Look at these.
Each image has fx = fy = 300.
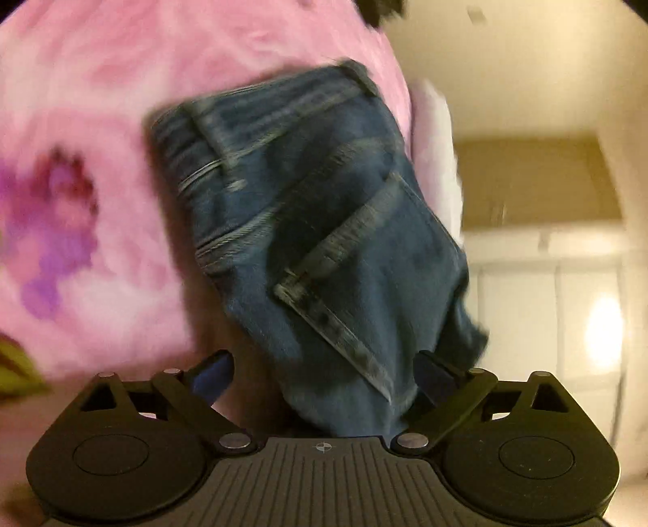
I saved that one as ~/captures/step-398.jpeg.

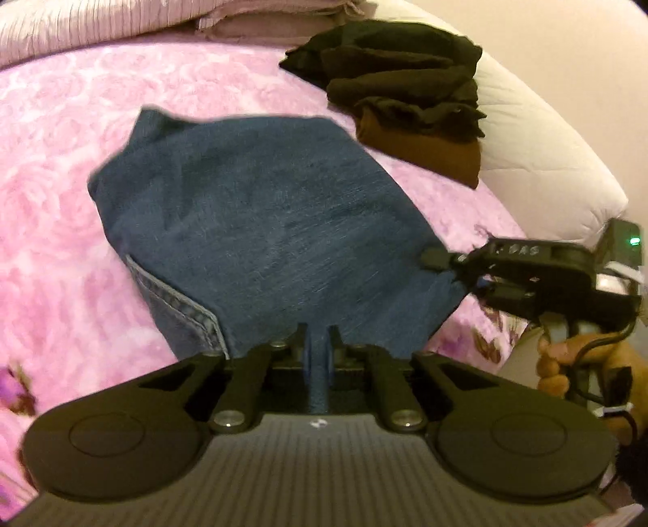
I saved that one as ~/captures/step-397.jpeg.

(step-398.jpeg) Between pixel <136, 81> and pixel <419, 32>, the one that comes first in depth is pixel <136, 81>.
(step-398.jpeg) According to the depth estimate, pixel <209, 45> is 0.14 meters from the camera.
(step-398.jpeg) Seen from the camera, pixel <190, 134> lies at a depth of 0.12 meters.
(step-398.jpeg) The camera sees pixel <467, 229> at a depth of 2.08 meters.
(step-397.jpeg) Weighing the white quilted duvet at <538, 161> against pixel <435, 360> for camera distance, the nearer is pixel <435, 360>.
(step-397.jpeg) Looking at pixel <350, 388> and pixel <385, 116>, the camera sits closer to pixel <350, 388>.
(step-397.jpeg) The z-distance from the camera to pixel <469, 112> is 0.48 meters.
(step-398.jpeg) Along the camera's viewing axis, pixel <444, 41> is 1.38 meters out.
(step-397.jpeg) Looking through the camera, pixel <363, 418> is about 0.06 meters away.
